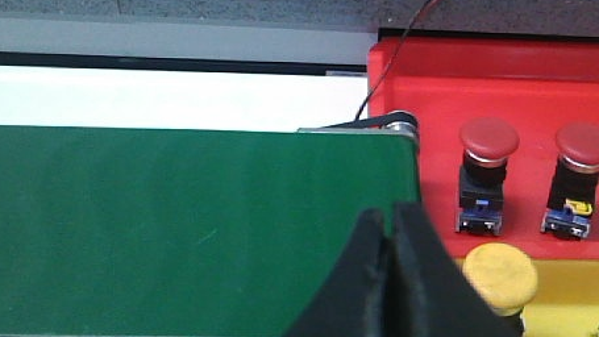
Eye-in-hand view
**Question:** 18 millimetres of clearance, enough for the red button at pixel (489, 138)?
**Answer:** No

